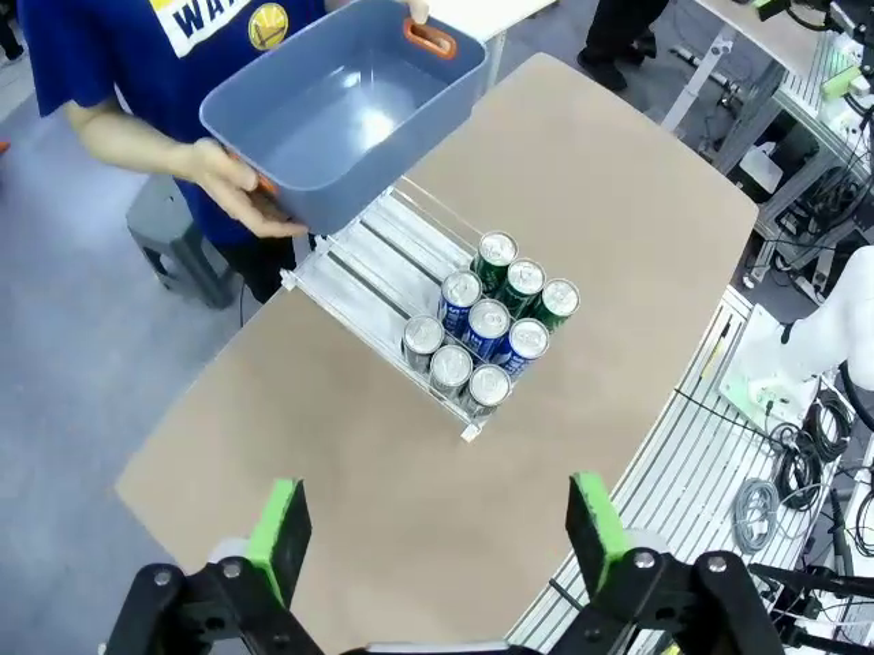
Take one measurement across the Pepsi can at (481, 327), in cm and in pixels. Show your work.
Actual size ≈ 4.7 cm
Opposite edges: (468, 318), (500, 339)
Size in pixels = √((500 − 468)² + (339 − 318)²) = 38 px
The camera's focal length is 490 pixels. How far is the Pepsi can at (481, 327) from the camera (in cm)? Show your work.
Depth = focal length × actual size / size in pixels = 490 × 4.7 / 38 = 60.6 cm
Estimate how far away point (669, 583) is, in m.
0.090
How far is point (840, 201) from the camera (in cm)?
164.7
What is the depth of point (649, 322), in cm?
77.4
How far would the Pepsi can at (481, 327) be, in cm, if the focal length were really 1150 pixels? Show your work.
Depth = focal length × actual size / size in pixels = 1150 × 4.7 / 38 = 142.2 cm
